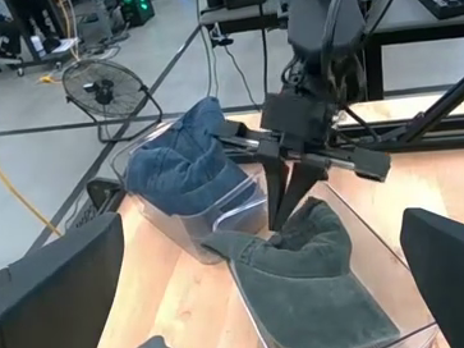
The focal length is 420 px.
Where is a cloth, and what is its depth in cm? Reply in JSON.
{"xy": [313, 307], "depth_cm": 37.1}
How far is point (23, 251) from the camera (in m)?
2.142
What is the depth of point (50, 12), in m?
4.540
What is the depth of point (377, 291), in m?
0.492
